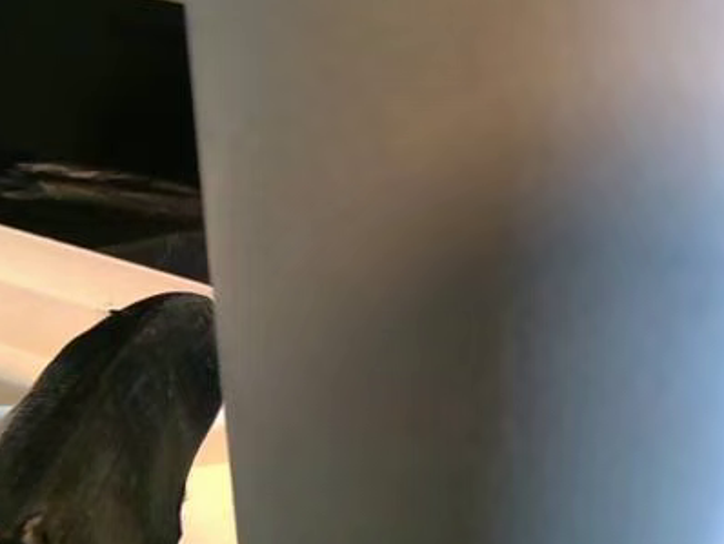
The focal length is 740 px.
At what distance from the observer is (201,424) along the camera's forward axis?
81 mm

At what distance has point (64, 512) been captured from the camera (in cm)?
6.1

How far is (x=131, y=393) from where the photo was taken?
7.0 cm

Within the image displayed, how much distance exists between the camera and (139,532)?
0.223 feet

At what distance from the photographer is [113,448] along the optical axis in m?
0.07

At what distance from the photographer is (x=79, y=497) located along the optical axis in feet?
0.20
